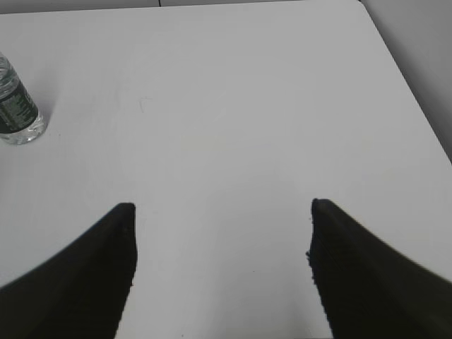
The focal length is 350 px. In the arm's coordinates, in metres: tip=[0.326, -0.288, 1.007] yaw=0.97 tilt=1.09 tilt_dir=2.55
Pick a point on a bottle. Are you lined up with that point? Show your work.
Bottle: pixel (15, 109)
Where the gripper would land, going straight down: below the image
Gap right in the image ≈ -0.235 m
Gap up in the image ≈ 0.237 m
Image right, in the arm's axes = (cos(yaw), sin(yaw)) = (cos(0.97), sin(0.97)) = (0.565, 0.825)
Image up, in the arm's axes = (-sin(yaw), cos(yaw)) = (-0.825, 0.565)
Move = gap right × image right + gap up × image up = -0.235 × (0.565, 0.825) + 0.237 × (-0.825, 0.565) = (-0.328, -0.060) m
New position = tip + move = (0.326, -0.288) + (-0.328, -0.060) = (-0.002, -0.348) m
Distance to move = √((-0.328)² + (-0.060)²) = 0.333 m
Lined up (within 0.02 m)? 0.333 ≥ 0.02, so no
